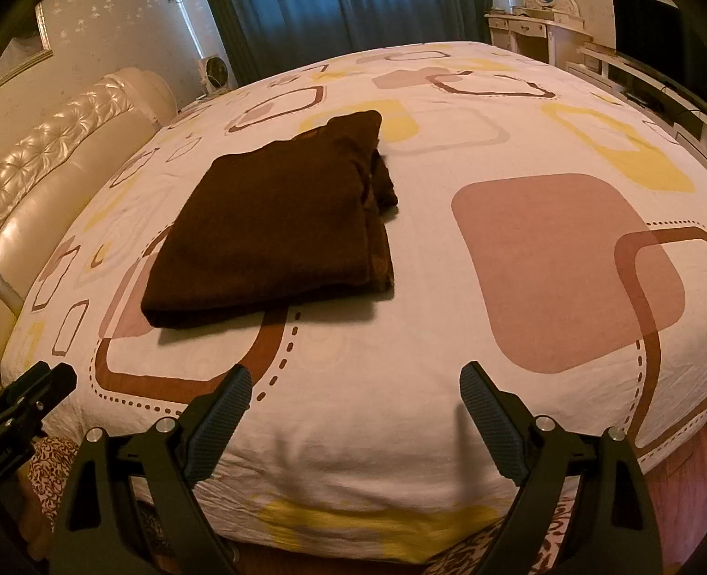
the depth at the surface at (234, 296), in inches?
About 6.8 inches
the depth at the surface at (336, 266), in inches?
About 6.1 inches
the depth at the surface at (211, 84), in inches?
About 75.1 inches
